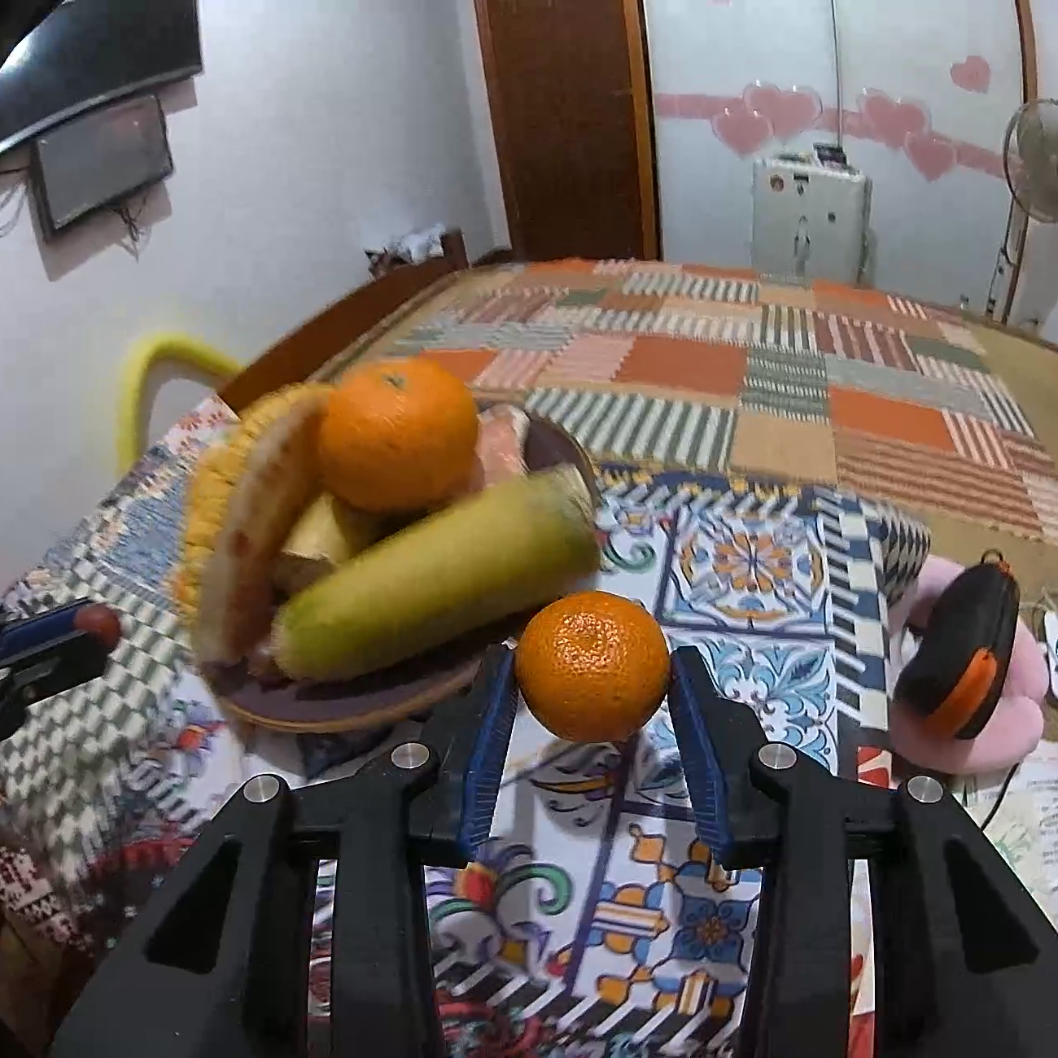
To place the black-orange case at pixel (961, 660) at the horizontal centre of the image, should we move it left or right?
left

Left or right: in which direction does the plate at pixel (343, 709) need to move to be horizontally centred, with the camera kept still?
right

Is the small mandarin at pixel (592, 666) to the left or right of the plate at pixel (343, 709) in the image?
right

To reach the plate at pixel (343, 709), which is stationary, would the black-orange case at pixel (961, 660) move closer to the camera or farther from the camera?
closer

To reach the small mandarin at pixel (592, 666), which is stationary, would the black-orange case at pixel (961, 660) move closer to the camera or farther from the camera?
closer

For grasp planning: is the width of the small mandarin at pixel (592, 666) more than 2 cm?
Yes.

